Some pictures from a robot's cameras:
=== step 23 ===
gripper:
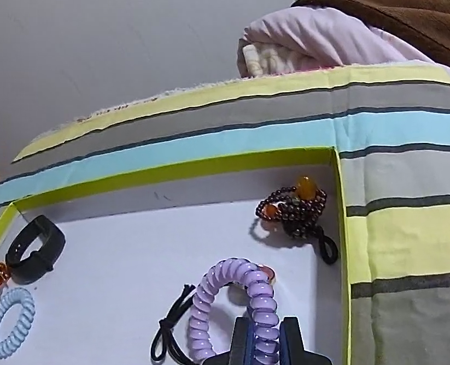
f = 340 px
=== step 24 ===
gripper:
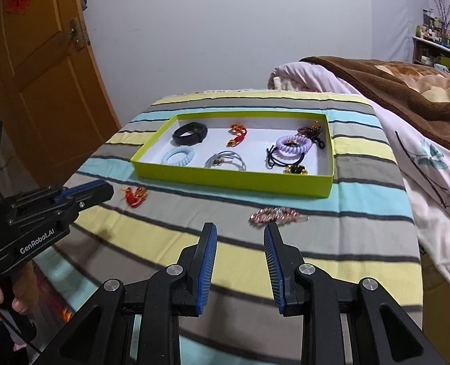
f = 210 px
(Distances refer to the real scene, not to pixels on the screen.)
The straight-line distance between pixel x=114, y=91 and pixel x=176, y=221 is 141.4 cm.
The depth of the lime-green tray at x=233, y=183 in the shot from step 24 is 25.2 cm.
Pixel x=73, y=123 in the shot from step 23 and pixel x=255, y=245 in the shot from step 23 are 38.2 cm apart.
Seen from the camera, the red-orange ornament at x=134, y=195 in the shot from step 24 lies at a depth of 28.4 cm.
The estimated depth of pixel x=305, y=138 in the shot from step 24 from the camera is 29.4 cm.
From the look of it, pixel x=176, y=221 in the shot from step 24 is 24.3 cm from the camera.
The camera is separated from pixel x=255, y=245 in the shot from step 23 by 18.1 cm.
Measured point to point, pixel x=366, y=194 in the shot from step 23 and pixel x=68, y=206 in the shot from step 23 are 22.0 cm apart.
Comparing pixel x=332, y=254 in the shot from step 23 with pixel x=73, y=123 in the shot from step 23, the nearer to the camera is pixel x=332, y=254 in the shot from step 23.
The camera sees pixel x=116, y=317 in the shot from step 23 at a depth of 17.3 cm.
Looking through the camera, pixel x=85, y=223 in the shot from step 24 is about 26.7 cm away.
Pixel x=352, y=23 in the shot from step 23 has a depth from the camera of 44.5 cm.
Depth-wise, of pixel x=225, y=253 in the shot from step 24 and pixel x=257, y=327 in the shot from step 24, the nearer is pixel x=257, y=327 in the shot from step 24.
